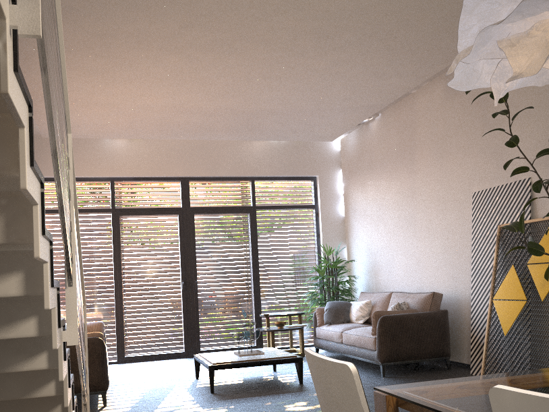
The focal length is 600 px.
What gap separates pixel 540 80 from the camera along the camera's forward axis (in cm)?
205

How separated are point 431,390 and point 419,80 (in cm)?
564

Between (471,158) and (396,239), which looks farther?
(396,239)

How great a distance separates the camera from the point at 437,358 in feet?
22.4

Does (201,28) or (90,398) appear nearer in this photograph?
(201,28)

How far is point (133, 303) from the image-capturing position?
30.7 ft

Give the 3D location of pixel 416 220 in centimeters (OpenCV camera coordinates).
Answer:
(190, 20, 799)

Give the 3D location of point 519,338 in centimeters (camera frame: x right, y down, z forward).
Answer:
(231, 125, 555)

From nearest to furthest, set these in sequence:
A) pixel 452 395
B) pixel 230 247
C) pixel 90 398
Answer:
pixel 452 395
pixel 90 398
pixel 230 247

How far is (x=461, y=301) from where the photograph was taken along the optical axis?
275 inches

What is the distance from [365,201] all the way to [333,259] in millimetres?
1054

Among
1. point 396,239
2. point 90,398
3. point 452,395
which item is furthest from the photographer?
point 396,239

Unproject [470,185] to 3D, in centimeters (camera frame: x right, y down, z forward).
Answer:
(223, -23, 683)

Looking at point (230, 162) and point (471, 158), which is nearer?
point (471, 158)

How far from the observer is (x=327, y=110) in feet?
27.1

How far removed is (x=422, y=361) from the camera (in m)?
6.76

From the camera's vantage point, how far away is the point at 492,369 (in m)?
5.82

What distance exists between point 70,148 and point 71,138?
0.15ft

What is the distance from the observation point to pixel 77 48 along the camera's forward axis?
18.7 feet

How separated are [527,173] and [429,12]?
1866 millimetres

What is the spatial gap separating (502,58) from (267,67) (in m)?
4.86

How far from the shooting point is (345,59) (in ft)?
20.9

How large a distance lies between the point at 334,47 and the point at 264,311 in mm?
5159
